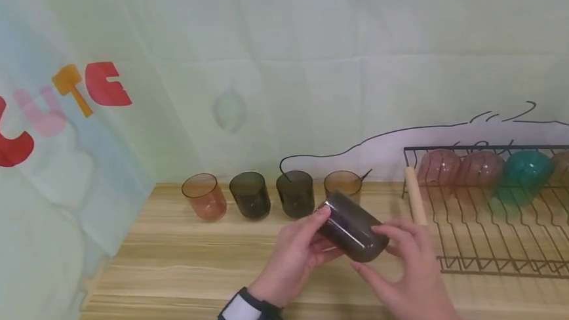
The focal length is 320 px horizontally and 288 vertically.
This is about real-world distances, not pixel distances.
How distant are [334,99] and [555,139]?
42.7 centimetres

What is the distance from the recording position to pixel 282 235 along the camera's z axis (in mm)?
444

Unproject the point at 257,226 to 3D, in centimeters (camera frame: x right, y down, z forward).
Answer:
(-5.6, 15.6, 67.6)

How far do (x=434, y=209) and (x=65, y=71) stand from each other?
0.704m

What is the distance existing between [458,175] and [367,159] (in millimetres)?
177

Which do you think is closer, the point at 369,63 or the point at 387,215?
the point at 369,63

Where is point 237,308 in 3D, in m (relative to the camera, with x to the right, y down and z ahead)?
(-0.055, 0.195, 0.380)

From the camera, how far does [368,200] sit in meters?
0.703

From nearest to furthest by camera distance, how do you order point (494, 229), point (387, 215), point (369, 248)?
point (369, 248) < point (494, 229) < point (387, 215)

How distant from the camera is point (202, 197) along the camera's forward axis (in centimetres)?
64.6

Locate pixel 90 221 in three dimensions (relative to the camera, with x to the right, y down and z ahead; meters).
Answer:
(-0.351, 0.125, 0.592)

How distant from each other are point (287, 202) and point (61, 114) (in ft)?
1.381

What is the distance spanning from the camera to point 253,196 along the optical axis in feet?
2.175

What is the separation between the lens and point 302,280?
1.387ft

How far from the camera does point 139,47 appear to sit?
1.785 ft

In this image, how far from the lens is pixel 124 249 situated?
0.659 metres

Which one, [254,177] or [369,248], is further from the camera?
[254,177]

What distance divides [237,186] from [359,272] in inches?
12.05

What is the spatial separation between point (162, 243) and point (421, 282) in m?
0.505

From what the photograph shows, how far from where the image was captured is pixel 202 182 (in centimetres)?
64.7

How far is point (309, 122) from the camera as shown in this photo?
2.035ft

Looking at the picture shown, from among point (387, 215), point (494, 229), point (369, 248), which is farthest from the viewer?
point (387, 215)

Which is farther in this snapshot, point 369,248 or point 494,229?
point 494,229
